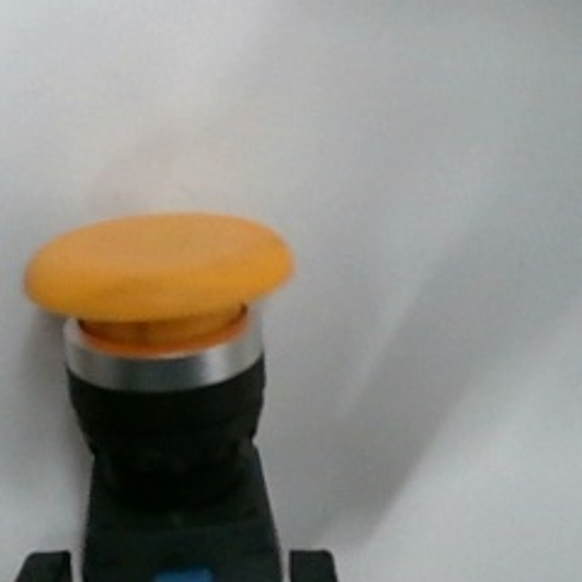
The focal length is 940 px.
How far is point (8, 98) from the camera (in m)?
0.16
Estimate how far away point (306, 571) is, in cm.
14.8
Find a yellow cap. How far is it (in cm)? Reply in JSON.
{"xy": [146, 280], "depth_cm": 12.5}
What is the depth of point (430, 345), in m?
0.18
